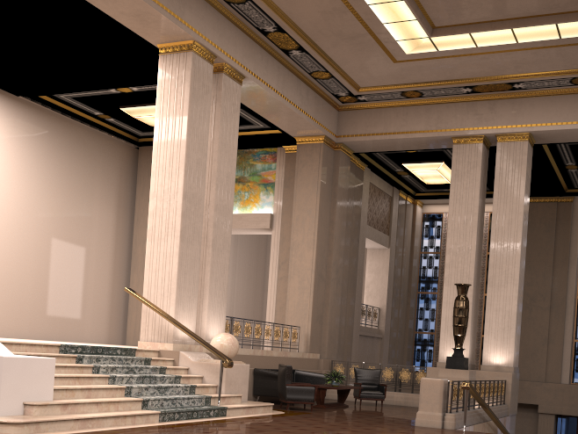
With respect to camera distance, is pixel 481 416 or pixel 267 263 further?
pixel 267 263

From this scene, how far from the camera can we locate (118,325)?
20.8 m

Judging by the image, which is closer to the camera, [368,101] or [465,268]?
[465,268]

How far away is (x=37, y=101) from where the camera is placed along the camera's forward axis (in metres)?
18.4

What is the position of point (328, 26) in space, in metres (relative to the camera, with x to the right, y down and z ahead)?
(0.77, -3.56, 15.58)

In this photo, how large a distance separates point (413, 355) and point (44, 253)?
12.6 meters

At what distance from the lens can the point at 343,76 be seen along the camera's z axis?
17906 millimetres

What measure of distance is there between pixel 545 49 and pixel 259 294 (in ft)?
49.2

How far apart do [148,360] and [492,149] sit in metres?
10.7

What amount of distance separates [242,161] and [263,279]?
815 cm

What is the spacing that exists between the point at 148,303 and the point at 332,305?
23.9 feet

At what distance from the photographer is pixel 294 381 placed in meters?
17.0

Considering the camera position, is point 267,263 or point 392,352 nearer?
point 392,352

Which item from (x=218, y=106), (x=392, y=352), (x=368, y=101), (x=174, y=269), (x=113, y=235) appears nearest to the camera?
(x=174, y=269)

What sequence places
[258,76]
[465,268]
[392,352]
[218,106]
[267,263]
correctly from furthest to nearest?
[267,263], [392,352], [465,268], [258,76], [218,106]

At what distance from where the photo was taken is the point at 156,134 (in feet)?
46.7

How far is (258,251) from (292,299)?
9.33 m

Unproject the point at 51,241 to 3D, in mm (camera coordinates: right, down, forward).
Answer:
(-5658, 593, 18799)

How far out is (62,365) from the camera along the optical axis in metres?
10.3

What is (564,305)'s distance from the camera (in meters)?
23.1

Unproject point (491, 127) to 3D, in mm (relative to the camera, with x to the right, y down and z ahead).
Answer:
(4599, -1992, 18051)

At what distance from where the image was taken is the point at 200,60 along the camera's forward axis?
1444 centimetres

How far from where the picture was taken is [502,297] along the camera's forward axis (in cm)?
1734
